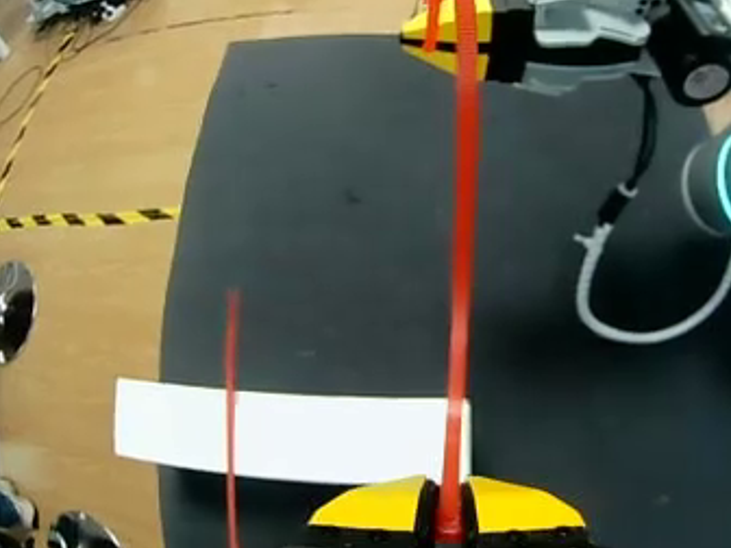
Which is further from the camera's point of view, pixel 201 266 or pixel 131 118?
pixel 131 118

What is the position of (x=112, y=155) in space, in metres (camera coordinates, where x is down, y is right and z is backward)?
(-0.430, -0.961, -1.494)

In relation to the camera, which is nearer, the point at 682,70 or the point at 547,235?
the point at 682,70

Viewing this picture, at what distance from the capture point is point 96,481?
45.19 inches

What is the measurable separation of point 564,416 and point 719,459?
203 mm

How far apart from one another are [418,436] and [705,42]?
11.94 inches

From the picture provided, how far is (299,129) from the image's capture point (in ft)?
1.712

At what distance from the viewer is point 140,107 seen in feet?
5.104

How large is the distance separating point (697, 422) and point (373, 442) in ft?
1.170

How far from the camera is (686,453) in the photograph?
372 mm

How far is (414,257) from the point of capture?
46.2 centimetres

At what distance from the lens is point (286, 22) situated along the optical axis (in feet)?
5.408

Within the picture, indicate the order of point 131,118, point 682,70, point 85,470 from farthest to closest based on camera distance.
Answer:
point 131,118
point 85,470
point 682,70

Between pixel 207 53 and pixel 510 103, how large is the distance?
60.12 inches

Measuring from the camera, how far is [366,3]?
166.7 cm

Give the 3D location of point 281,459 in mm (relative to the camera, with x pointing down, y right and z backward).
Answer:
(130, -63, -305)

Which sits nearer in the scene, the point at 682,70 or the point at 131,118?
the point at 682,70

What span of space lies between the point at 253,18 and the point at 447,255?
169.6cm

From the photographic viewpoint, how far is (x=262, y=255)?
473mm

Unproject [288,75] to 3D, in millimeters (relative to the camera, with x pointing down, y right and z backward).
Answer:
(-254, -108, -552)

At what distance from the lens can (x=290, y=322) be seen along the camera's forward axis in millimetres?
449

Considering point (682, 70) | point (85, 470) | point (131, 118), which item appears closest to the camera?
point (682, 70)

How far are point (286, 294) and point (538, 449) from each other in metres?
0.288
